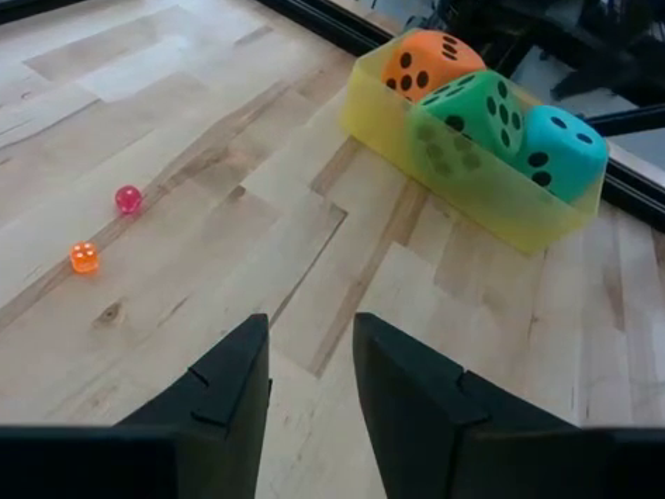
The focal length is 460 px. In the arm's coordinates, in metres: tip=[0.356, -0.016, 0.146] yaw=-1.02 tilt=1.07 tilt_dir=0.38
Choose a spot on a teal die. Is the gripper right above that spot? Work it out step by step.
Teal die: pixel (564, 155)
Where the gripper would land: (196, 486)
Gap right in the picture ≈ 0.293 m
Gap up in the picture ≈ 0.274 m
Picture right, in the arm's axes = (cos(yaw), sin(yaw)) = (cos(-1.02), sin(-1.02)) = (0.523, -0.852)
Picture up, in the arm's axes = (-sin(yaw), cos(yaw)) = (0.852, 0.523)
Move = gap right · picture right + gap up · picture up = 0.293 · (0.523, -0.852) + 0.274 · (0.852, 0.523) = (0.387, -0.106) m
New position = tip + move = (0.356, -0.016) + (0.387, -0.106) = (0.743, -0.122) m
Length of the move = √(0.387² + (-0.106)²) = 0.401 m
Lined up (within 0.02 m)? 0.401 ≥ 0.02, so no
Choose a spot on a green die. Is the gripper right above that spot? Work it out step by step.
Green die: pixel (473, 104)
Where the gripper would land: (196, 486)
Gap right in the picture ≈ 0.194 m
Gap up in the picture ≈ 0.295 m
Picture right, in the arm's axes = (cos(yaw), sin(yaw)) = (cos(-1.02), sin(-1.02)) = (0.523, -0.852)
Picture up, in the arm's axes = (-sin(yaw), cos(yaw)) = (0.852, 0.523)
Move = gap right · picture right + gap up · picture up = 0.194 · (0.523, -0.852) + 0.295 · (0.852, 0.523) = (0.353, -0.011) m
New position = tip + move = (0.356, -0.016) + (0.353, -0.011) = (0.709, -0.027) m
Length of the move = √(0.353² + (-0.011)²) = 0.353 m
Lined up (within 0.02 m)? 0.353 ≥ 0.02, so no
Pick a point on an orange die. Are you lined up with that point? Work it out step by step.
Orange die: pixel (86, 259)
Where the gripper would land: (196, 486)
Gap right in the picture ≈ -0.083 m
Gap up in the picture ≈ 0.120 m
Picture right, in the arm's axes = (cos(yaw), sin(yaw)) = (cos(-1.02), sin(-1.02)) = (0.523, -0.852)
Picture up, in the arm's axes = (-sin(yaw), cos(yaw)) = (0.852, 0.523)
Move = gap right · picture right + gap up · picture up = -0.083 · (0.523, -0.852) + 0.120 · (0.852, 0.523) = (0.059, 0.133) m
New position = tip + move = (0.356, -0.016) + (0.059, 0.133) = (0.415, 0.117) m
Length of the move = √(0.059² + 0.133²) = 0.145 m
Lined up (within 0.02 m)? 0.145 ≥ 0.02, so no
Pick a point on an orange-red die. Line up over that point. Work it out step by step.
Orange-red die: pixel (435, 58)
Where the gripper would land: (196, 486)
Gap right in the picture ≈ 0.184 m
Gap up in the picture ≈ 0.384 m
Picture right, in the arm's axes = (cos(yaw), sin(yaw)) = (cos(-1.02), sin(-1.02)) = (0.523, -0.852)
Picture up, in the arm's axes = (-sin(yaw), cos(yaw)) = (0.852, 0.523)
Move = gap right · picture right + gap up · picture up = 0.184 · (0.523, -0.852) + 0.384 · (0.852, 0.523) = (0.423, 0.044) m
New position = tip + move = (0.356, -0.016) + (0.423, 0.044) = (0.779, 0.028) m
Length of the move = √(0.423² + 0.044²) = 0.425 m
Lined up before the move (within 0.02 m)? 0.425 ≥ 0.02, so no
